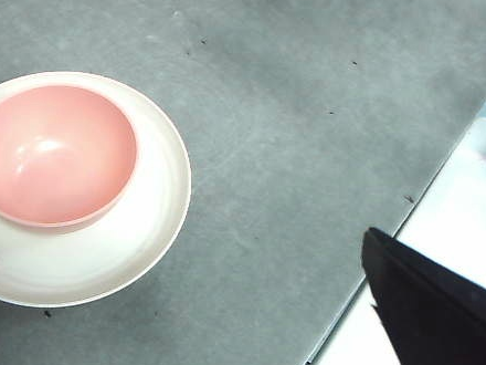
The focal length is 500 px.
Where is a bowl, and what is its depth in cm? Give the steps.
Pixel: (52, 152)
Edge pixels: (52, 85), (52, 226)
Apparent size = 226 - 85 = 141 px
True size ~ 10.9 cm
Depth = focal length * true size / apparent size = 500 * 10.9 / 141 = 38.7 cm
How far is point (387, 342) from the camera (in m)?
0.375
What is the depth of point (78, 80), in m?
0.431
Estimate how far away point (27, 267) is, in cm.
35.8
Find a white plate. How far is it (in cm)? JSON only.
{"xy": [44, 267], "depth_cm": 36.1}
